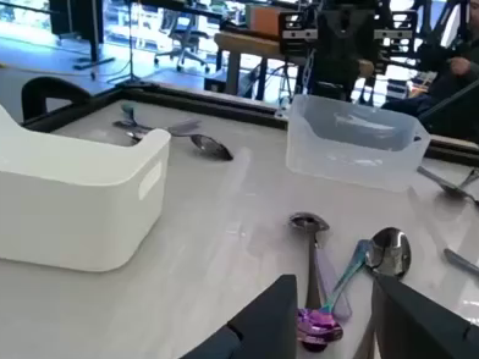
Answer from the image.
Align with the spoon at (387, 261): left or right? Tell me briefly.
For the spoon at (387, 261), it's right.

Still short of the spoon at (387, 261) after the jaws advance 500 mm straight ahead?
no

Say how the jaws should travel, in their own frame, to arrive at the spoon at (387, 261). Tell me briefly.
Shift 81 mm right, 119 mm down and 271 mm forward.

